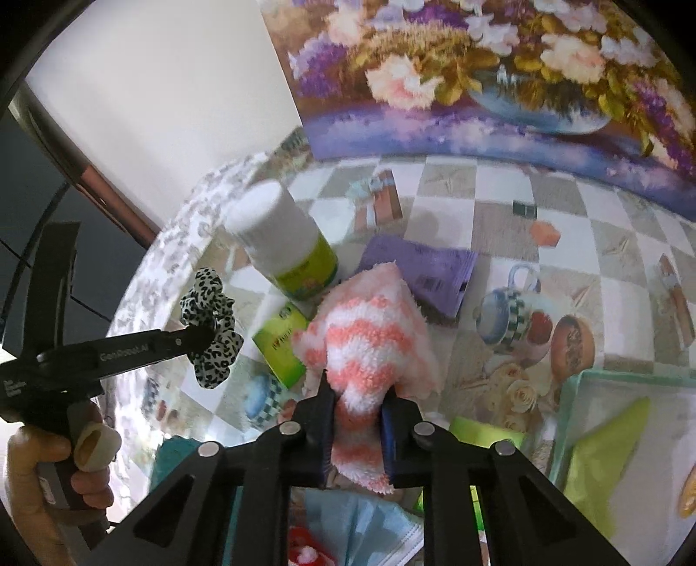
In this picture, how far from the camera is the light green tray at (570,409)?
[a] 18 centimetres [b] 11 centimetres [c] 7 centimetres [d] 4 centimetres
[b]

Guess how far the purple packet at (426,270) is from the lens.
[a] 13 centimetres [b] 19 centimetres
[b]

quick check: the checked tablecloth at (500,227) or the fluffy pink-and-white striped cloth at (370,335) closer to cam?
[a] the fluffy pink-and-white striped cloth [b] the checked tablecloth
[a]

